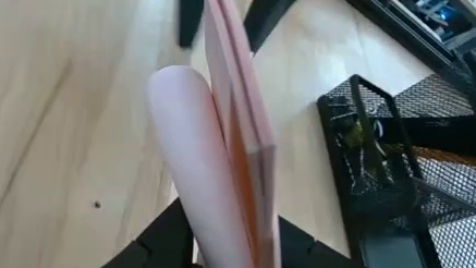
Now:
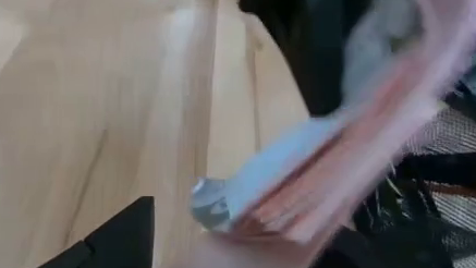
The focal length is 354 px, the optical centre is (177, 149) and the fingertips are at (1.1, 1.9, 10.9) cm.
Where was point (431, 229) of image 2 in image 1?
[416, 192]
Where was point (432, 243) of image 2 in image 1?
[414, 207]
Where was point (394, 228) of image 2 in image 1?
[377, 190]
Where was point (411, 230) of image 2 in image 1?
[396, 192]
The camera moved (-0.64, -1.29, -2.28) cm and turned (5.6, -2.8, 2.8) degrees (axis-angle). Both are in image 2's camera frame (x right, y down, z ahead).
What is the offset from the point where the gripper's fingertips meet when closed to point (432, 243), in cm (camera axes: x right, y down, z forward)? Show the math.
Match in image 1: (414, 207)
Lens distortion: small, but the shift is too small to rely on once the turn is undone
Depth ≈ 25.8 cm
Right of the camera ≈ 18.9 cm
Down from the camera ≈ 6.9 cm
From the fingertips = (right, down, depth) − fingertips = (18.9, 6.9, 25.8) − (1.1, 1.9, 10.9) = (17.8, 5.0, 14.9) cm
Between the fingers? no
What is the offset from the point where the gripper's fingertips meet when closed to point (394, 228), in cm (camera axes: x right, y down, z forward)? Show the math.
Match in image 1: (377, 190)
Lens distortion: small, but the shift is too small to rely on once the turn is undone
Depth ≈ 26.0 cm
Right of the camera ≈ 16.1 cm
Down from the camera ≈ 5.9 cm
From the fingertips = (right, down, depth) − fingertips = (16.1, 5.9, 26.0) − (1.1, 1.9, 10.9) = (15.0, 4.0, 15.1) cm
Between the fingers? no
